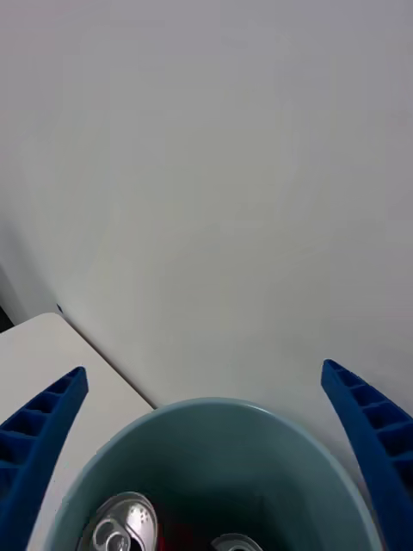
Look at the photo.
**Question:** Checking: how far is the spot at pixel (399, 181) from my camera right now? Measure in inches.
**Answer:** 5.5 inches

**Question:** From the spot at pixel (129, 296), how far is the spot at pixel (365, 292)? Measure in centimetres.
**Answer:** 29.8 centimetres

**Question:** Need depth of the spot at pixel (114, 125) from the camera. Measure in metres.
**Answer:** 0.283 metres

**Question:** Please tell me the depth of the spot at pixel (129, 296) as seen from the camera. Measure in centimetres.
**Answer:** 41.6 centimetres

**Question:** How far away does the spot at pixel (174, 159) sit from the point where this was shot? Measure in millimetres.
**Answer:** 243 millimetres

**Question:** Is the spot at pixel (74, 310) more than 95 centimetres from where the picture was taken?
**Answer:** no

